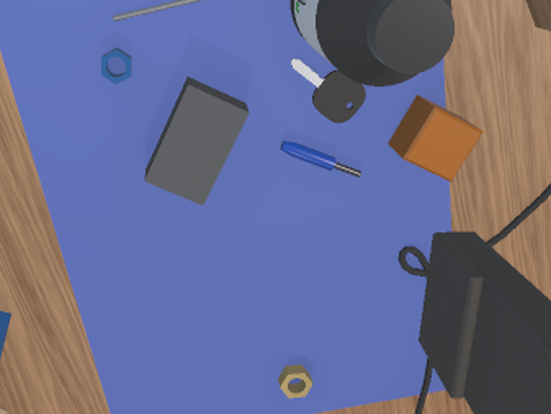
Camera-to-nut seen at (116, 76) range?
roughly 0.374 m
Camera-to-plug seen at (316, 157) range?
roughly 0.404 m
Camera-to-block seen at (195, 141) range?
roughly 0.376 m
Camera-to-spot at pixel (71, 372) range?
roughly 0.447 m
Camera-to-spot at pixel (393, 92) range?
roughly 0.404 m
